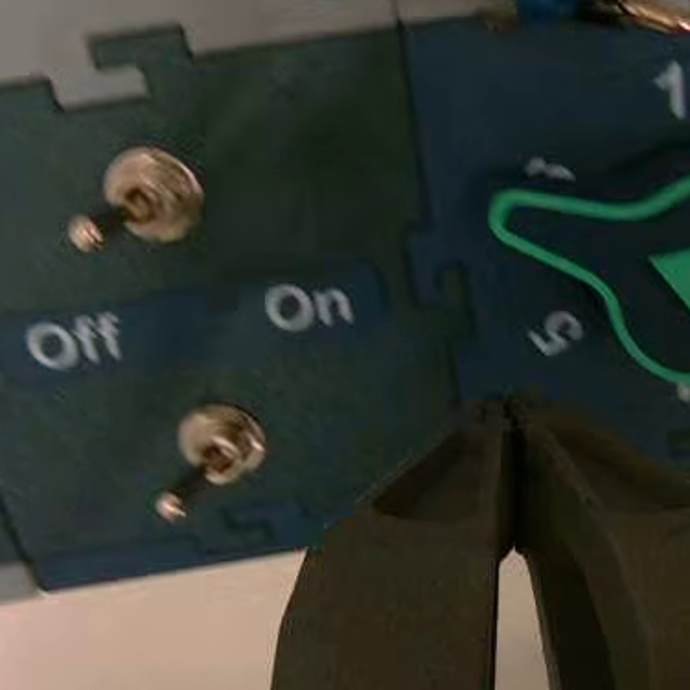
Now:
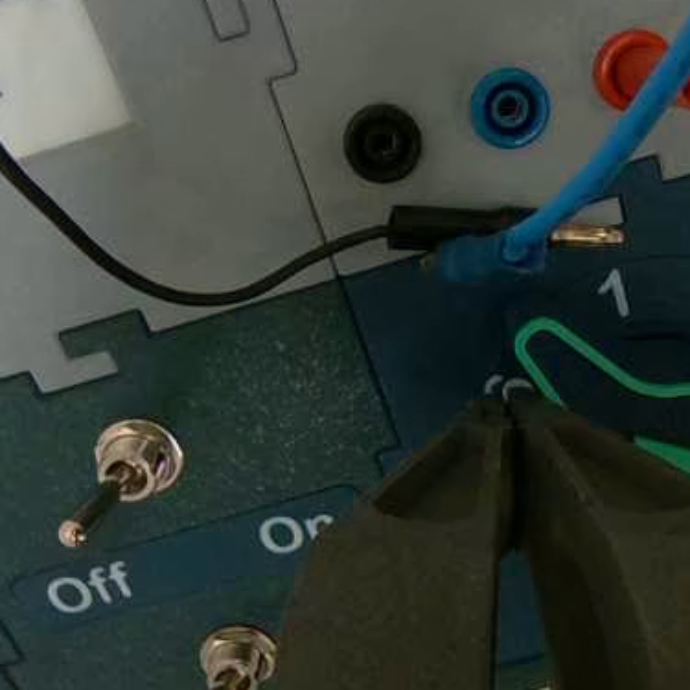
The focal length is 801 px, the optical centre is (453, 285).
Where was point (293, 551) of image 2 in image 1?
[300, 331]
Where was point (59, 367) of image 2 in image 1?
[84, 79]
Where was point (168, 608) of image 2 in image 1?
[156, 375]
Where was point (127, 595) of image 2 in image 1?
[115, 355]
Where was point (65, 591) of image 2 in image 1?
[47, 341]
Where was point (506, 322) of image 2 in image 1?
[562, 99]
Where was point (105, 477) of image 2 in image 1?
[120, 204]
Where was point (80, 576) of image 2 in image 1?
[66, 326]
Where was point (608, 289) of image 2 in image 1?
[666, 85]
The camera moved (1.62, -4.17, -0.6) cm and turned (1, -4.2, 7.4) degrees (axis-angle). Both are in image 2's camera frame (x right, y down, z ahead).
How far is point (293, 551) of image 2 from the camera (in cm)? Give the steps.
In image 1: (300, 331)
Lens distortion: small
With the camera's turn undone = (300, 331) rotated by (-1, 4.2, -7.4) degrees = (368, 360)
Disparity in y = 360 - 551 = -191 px
Pixels from centre = 360 - 285 = 75 px
Depth = (focal length * move down - pixels from centre * move ahead) / disparity = (801 * (-4.17) - 75 * (-0.6)) / (-191) = (-3340.17 - (-45)) / (-191) = -3295.17 / (-191) = 17.3 cm
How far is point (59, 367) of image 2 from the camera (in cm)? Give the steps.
In image 1: (84, 79)
Lens distortion: small
With the camera's turn undone = (84, 79) rotated by (-1, 4.2, -7.4) degrees = (133, 144)
Disparity in y = 144 - 367 = -223 px
Pixels from centre = 144 - 285 = -141 px
Depth = (focal length * move down - pixels from centre * move ahead) / disparity = (801 * (-4.17) - (-141) * (-0.6)) / (-223) = (-3340.17 - 84.6) / (-223) = -3424.77 / (-223) = 15.4 cm
